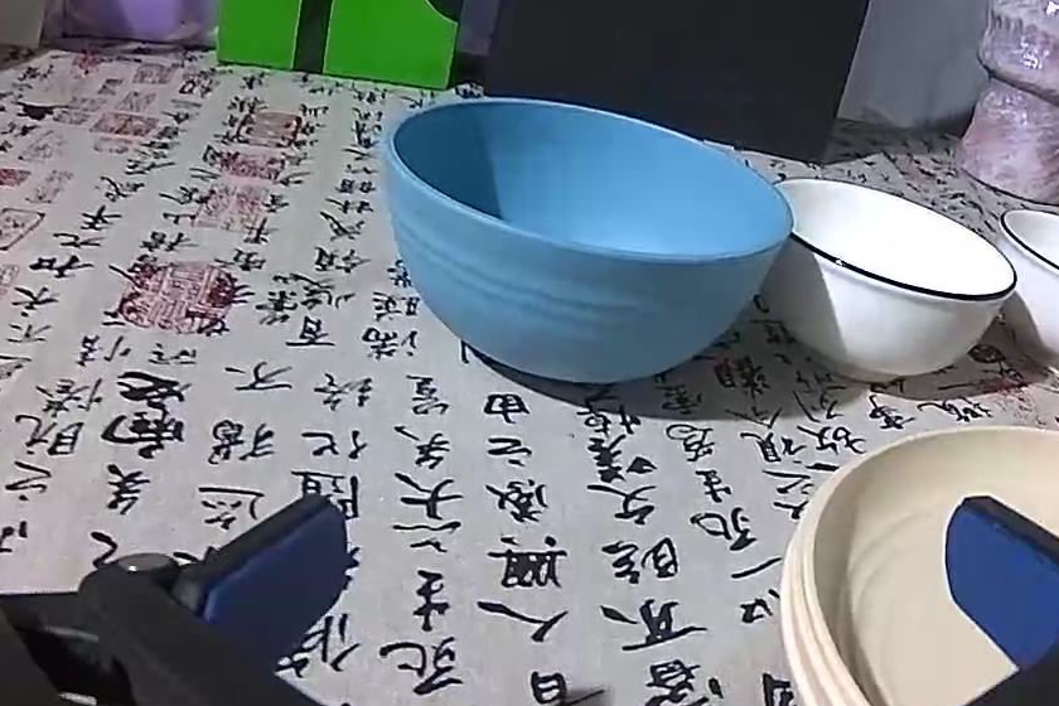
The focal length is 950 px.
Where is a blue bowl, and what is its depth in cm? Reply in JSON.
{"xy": [585, 255], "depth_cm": 27.7}
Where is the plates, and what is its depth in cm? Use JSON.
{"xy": [907, 608], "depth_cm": 24.6}
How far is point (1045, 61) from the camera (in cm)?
72.0
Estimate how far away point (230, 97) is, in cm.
53.8
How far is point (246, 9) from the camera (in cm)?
60.2
